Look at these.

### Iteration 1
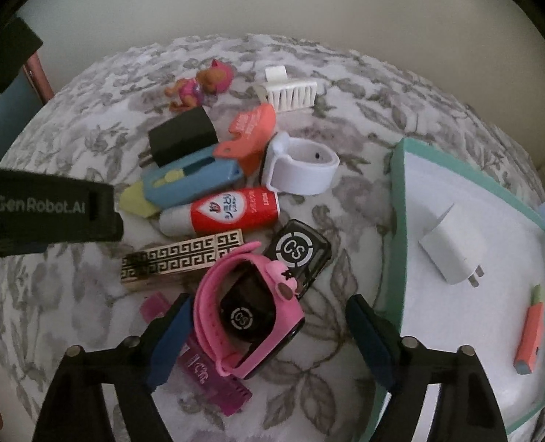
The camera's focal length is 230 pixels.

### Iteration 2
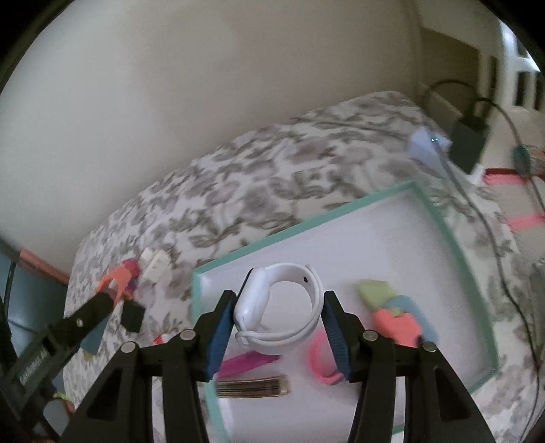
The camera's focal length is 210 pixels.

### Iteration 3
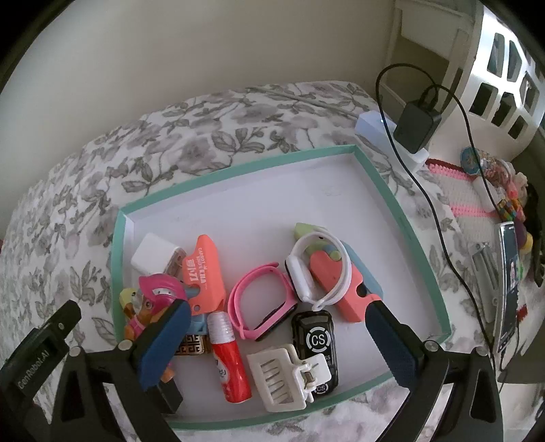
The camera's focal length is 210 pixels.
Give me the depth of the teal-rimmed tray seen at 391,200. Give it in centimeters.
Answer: 19.1 cm
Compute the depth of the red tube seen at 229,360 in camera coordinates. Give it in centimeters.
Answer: 13.2 cm
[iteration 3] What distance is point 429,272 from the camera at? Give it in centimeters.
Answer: 15.7 cm
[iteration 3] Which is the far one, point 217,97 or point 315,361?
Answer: Point 217,97
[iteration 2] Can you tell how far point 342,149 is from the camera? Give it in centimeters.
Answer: 28.9 cm
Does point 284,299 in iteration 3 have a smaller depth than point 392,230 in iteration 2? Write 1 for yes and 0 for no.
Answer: 1
